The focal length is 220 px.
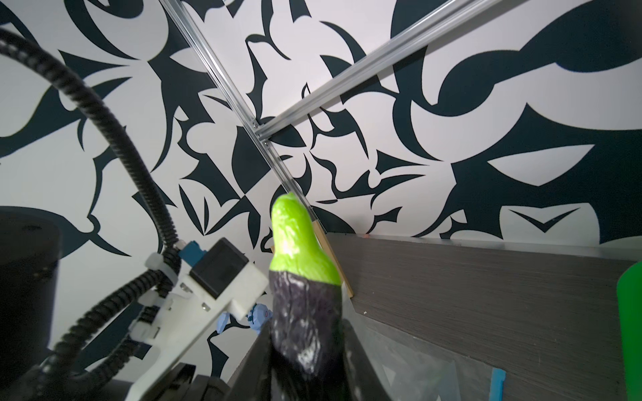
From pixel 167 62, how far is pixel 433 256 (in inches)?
30.76

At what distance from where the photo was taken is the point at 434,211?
52.7 centimetres

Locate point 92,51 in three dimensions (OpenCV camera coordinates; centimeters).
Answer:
(-46.0, -30.0, 47.7)

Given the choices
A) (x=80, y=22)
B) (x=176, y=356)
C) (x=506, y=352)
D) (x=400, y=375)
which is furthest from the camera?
(x=80, y=22)

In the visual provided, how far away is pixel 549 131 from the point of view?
32.6cm

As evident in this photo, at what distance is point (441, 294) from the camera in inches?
17.33

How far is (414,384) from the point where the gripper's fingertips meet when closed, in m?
0.384

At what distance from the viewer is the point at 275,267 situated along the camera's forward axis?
0.271 feet

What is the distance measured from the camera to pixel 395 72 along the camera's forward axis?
39.0 cm

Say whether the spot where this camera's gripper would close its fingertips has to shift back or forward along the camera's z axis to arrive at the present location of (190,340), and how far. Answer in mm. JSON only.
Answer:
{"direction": "forward", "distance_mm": 34}

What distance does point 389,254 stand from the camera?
0.592 m

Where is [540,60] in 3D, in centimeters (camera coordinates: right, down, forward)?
(29.8, -17.0, 28.9)

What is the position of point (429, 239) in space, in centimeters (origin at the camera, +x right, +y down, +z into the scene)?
(30.7, 8.9, 57.0)

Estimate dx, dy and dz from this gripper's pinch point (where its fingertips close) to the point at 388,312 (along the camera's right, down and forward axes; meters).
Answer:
(0.166, 0.166, 0.379)

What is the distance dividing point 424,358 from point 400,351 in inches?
1.65

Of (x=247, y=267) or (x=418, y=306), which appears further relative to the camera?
(x=418, y=306)

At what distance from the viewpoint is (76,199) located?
0.463m

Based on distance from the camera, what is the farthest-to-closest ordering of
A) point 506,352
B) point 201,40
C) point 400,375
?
point 201,40
point 400,375
point 506,352

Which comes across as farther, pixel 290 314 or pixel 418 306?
pixel 418 306

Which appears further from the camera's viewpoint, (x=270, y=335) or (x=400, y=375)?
(x=400, y=375)

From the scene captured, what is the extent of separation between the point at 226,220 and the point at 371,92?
1.603ft

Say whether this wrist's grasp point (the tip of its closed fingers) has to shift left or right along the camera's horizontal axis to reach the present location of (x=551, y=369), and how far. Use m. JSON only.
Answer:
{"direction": "right", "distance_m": 0.317}

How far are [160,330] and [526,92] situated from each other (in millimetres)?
487

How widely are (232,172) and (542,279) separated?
2.323 ft

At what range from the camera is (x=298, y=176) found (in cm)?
74.7

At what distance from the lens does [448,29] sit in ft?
0.973

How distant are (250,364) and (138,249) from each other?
1.963 ft
